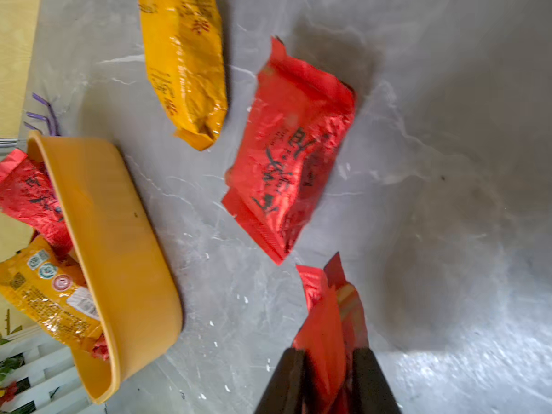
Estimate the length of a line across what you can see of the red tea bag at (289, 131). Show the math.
Actual size ≈ 9.0 cm
Edges: (247, 232), (317, 69)
Size in pixels = √((317 - 247)² + (232 - 69)²) = 177 px
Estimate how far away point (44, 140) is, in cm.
28.2
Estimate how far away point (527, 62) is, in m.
0.11
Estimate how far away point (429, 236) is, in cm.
14.0
